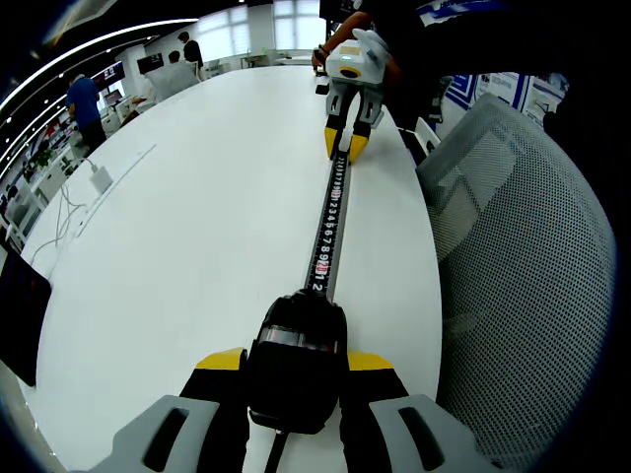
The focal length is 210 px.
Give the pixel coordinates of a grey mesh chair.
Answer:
(522, 256)

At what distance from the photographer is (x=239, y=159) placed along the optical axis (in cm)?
30.5

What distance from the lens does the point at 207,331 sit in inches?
6.26

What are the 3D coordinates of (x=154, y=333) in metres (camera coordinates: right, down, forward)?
(-0.144, 0.083, 0.153)

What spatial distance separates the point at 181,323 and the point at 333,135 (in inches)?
12.06

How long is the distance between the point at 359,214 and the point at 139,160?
1.615ft

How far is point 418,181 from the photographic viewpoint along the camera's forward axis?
30.0 centimetres

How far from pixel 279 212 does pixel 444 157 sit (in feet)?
0.885

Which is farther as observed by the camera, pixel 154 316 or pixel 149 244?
pixel 149 244

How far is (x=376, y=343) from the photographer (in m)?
0.154

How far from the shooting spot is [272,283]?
0.612 ft

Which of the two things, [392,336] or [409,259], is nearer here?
[392,336]

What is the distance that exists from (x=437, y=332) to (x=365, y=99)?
0.994 ft

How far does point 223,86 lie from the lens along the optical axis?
74.0 cm

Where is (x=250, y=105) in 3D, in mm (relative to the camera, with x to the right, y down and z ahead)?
(-146, -395, 477)

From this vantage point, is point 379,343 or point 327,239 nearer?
point 379,343

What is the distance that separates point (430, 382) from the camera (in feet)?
0.421

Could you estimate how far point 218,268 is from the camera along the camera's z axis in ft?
0.638

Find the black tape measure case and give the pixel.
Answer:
[297, 331]
